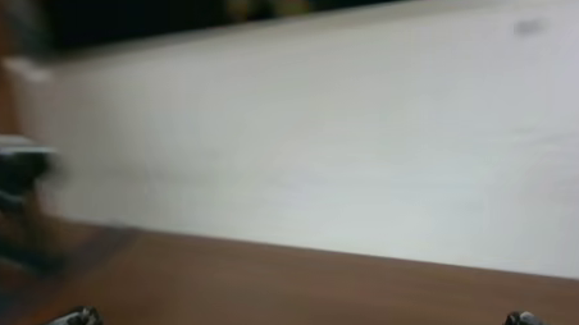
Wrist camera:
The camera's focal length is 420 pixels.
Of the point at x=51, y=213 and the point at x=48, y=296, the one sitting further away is the point at x=51, y=213.
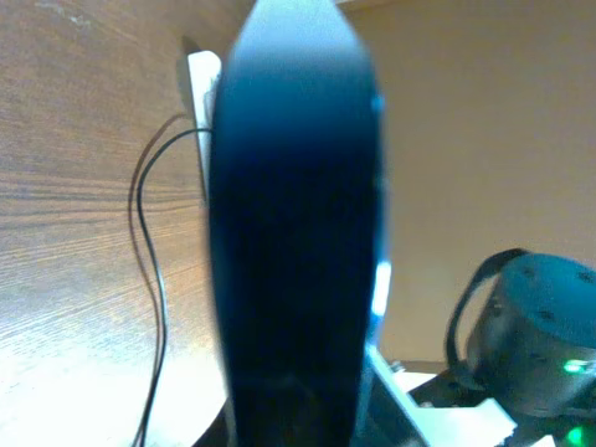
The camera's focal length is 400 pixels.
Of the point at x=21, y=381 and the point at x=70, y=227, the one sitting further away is the point at x=70, y=227.
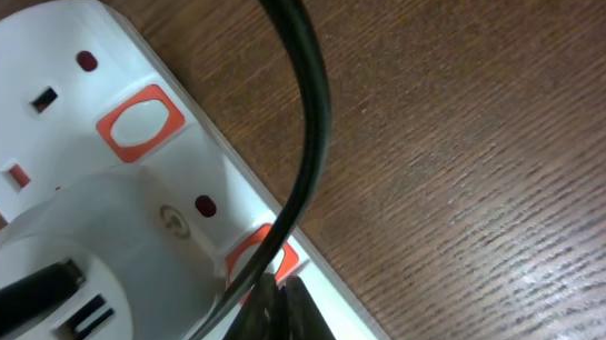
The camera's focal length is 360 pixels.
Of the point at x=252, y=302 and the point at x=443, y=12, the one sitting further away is the point at x=443, y=12.
